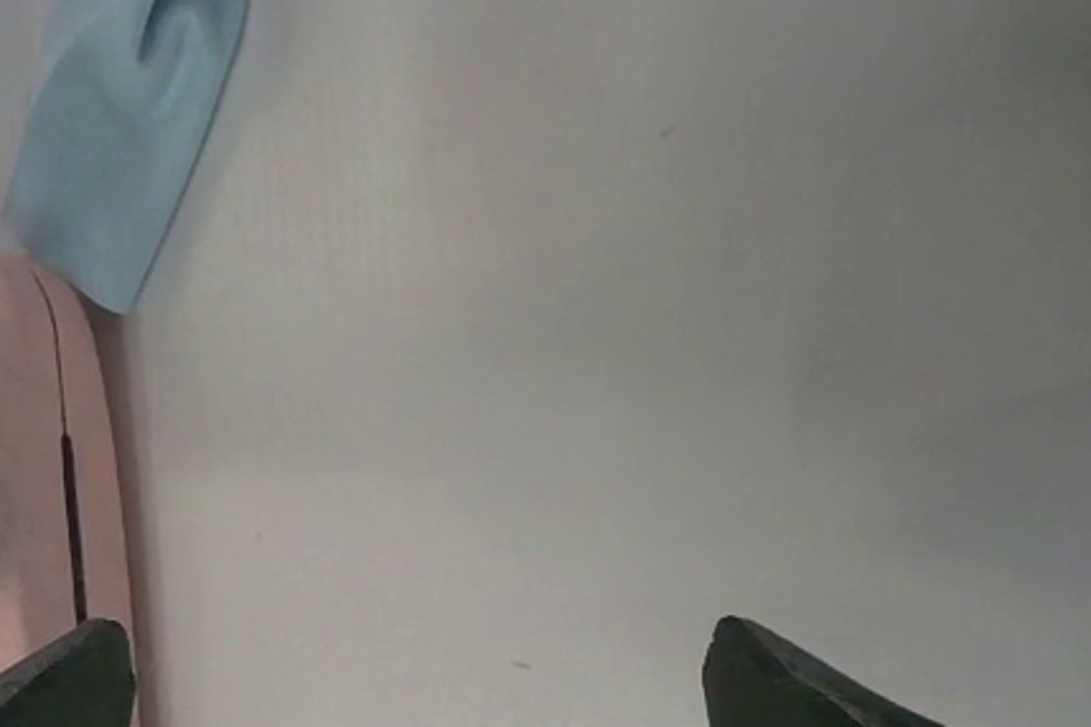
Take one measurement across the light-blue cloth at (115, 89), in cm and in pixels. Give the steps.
Actual size ≈ 3.5 cm
Opposite edges: (45, 70), (212, 116)
Apparent size = √((212 - 45)² + (116 - 70)²) = 173 px
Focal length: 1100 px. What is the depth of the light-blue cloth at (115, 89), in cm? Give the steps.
Distance = focal length · actual size / apparent size = 1100 · 3.5 / 173 = 22.3 cm
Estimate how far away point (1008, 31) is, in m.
0.149
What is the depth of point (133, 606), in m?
0.253
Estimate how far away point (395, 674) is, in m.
0.215
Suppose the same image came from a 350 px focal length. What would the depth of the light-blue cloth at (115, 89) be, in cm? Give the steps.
Distance = focal length · actual size / apparent size = 350 · 3.5 / 173 = 7.1 cm
